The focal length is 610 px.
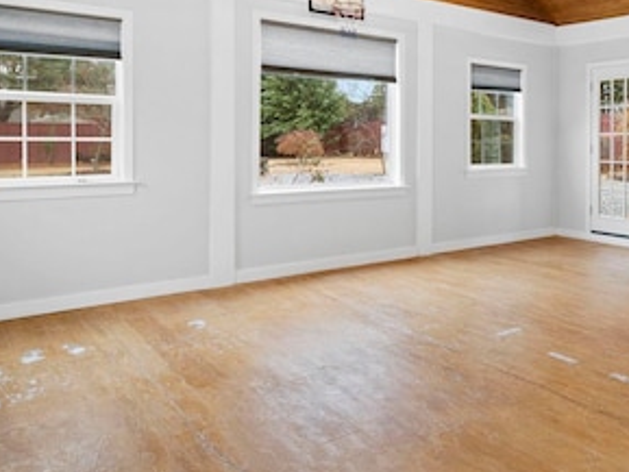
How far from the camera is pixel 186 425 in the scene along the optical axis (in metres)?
2.96

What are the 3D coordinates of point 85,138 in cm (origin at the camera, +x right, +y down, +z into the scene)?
(-162, -75, 478)

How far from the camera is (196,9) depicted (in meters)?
4.90

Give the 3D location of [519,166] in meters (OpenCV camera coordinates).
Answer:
(2.50, -0.84, 7.03)

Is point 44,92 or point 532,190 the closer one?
point 44,92

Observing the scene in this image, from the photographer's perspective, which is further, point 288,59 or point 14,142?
point 288,59

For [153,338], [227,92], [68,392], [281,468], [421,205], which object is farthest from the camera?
[421,205]

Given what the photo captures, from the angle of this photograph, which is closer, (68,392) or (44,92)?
(68,392)

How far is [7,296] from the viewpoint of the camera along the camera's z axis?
461 cm

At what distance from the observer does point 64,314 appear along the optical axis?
4.73 metres

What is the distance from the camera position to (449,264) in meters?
5.91

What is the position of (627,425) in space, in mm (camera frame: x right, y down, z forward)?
(1381, 830, 2590)

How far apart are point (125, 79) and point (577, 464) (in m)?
3.97

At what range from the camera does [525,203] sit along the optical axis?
23.3 ft

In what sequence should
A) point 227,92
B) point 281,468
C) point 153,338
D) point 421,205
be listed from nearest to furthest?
point 281,468 < point 153,338 < point 227,92 < point 421,205

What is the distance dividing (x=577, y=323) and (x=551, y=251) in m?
2.58

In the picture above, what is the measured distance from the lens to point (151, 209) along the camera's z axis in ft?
16.4

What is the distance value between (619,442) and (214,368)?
6.92 ft

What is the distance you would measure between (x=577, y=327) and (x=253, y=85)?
3.23 meters

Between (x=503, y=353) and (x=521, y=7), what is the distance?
486cm

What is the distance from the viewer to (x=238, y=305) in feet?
15.7

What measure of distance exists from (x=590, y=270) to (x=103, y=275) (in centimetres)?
412

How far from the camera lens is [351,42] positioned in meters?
5.68
